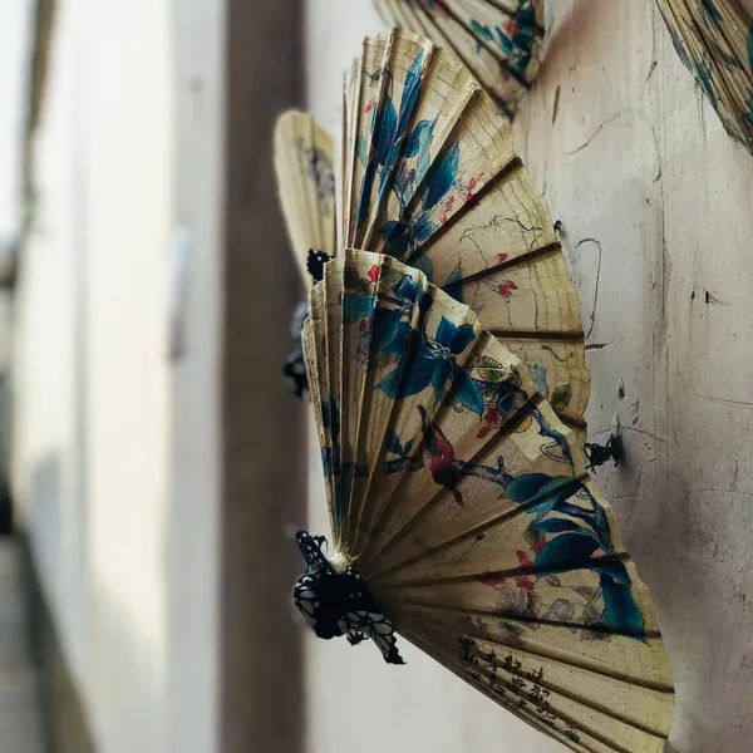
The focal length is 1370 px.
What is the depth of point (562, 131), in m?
0.98
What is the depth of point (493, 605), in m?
0.81
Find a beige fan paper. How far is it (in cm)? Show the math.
Position in the image: (459, 207)
Opposite edges: (365, 42), (584, 441)
Apparent span = sqrt((584 - 365)^2 + (441 - 42)^2) = 455 px
Actual span: about 29.0 cm
Depth = focal length * actual span / apparent span = 1370 * 29.0 / 455 = 87.3 cm
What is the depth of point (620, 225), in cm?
89.5
